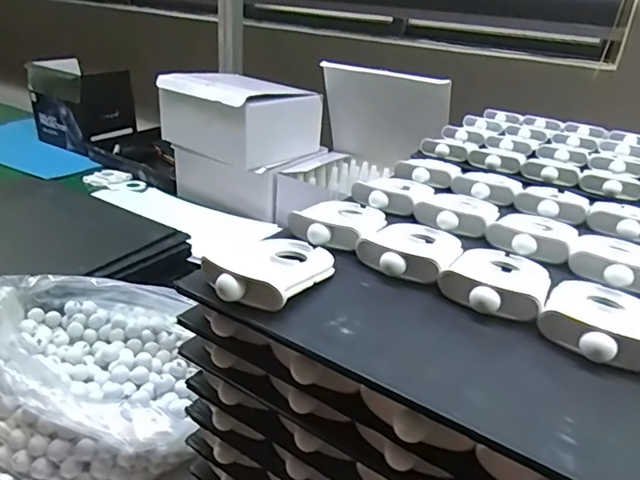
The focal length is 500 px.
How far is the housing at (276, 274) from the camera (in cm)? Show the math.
Opposite edges: (205, 279), (334, 259)
Real span ≈ 7.7 cm
Span in pixels = √((334 − 205)² + (279 − 259)²) = 131 px
Depth = focal length × real span ÷ span in pixels = 500 × 7.7 ÷ 131 = 29.4 cm
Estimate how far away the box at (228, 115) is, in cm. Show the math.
Opposite edges: (158, 103), (320, 139)
Real span ≈ 30.4 cm
Span in pixels = √((320 − 158)² + (139 − 103)²) = 166 px
Depth = focal length × real span ÷ span in pixels = 500 × 30.4 ÷ 166 = 91.6 cm
